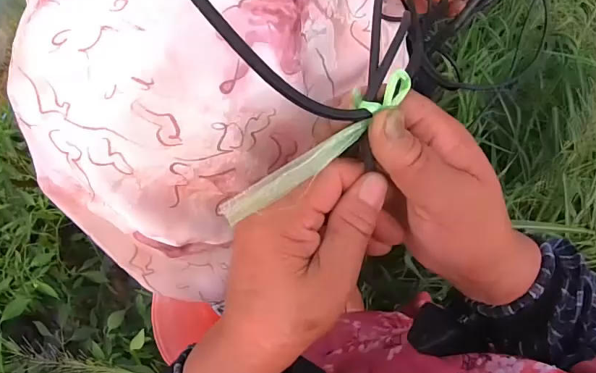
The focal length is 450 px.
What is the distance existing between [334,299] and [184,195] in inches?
4.65

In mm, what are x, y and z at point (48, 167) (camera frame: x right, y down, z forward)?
(-149, -5, 238)

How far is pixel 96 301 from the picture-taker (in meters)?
1.257

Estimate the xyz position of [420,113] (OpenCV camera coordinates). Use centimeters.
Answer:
(6.0, -3.5, 21.2)

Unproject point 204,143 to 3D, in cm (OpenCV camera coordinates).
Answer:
(-5.2, -2.3, 24.5)

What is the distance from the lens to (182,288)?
1.115ft

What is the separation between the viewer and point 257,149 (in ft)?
0.885

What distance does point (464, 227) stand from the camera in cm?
20.0

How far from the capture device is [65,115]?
20.6 cm

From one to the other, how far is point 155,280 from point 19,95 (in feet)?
0.593

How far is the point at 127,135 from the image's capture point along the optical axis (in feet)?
0.725

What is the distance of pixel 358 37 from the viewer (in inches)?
11.46

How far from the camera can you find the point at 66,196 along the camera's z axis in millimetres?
255

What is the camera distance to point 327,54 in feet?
0.887
